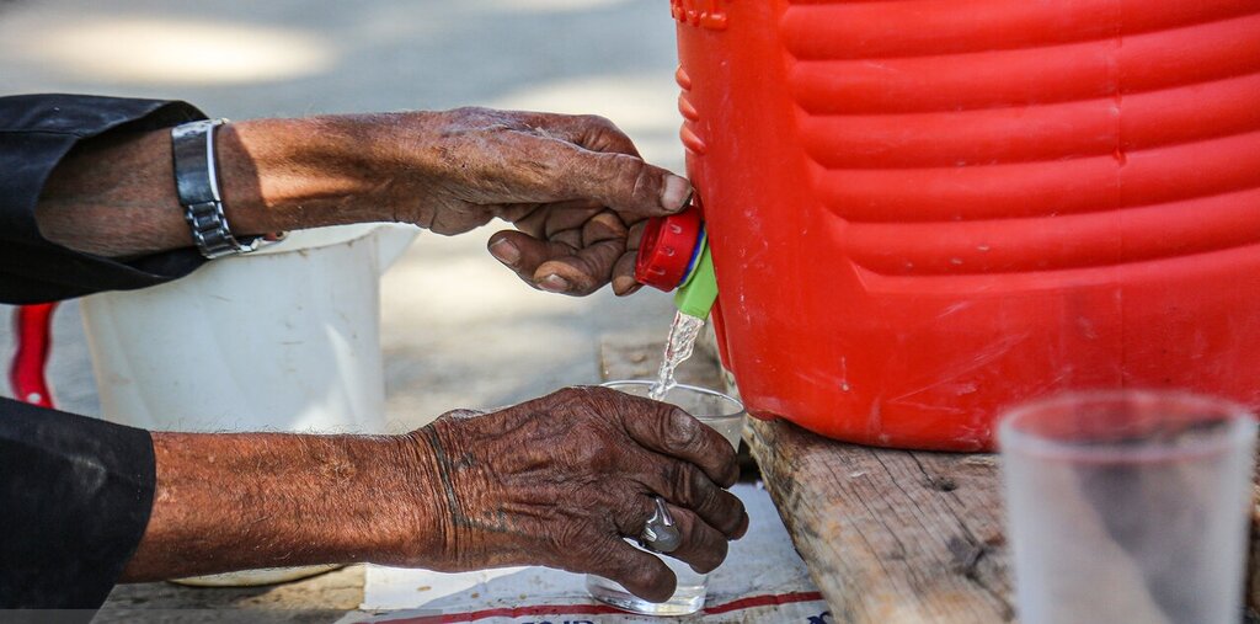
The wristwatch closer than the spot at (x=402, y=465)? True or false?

false

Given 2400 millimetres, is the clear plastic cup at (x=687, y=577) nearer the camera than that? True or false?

true

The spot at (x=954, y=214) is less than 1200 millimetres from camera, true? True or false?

true

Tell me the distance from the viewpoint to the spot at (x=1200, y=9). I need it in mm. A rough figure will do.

798

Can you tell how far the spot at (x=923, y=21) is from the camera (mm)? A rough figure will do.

805

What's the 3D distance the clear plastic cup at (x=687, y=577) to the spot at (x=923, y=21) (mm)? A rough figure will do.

315

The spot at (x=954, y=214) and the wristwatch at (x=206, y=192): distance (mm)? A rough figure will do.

393

